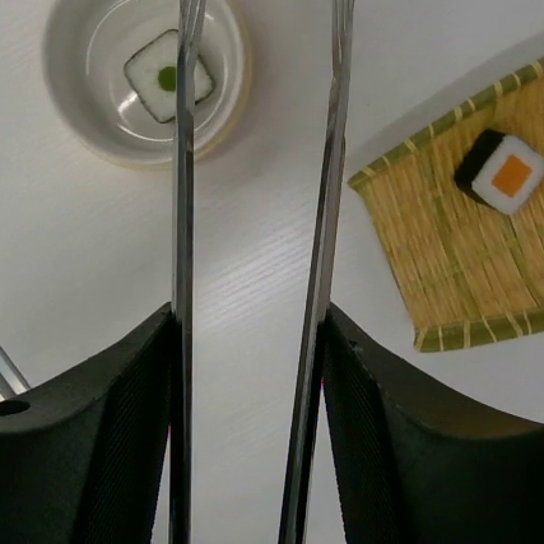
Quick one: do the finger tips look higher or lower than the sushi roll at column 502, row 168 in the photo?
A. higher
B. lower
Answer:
B.
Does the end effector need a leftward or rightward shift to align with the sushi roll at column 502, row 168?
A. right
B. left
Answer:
A.
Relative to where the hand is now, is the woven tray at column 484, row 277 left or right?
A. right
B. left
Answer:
A.
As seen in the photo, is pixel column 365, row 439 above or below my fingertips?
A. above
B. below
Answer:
B.
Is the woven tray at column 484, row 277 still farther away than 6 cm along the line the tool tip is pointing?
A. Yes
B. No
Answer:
A.
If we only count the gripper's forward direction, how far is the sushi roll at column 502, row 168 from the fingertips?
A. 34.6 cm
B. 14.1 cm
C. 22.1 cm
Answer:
B.
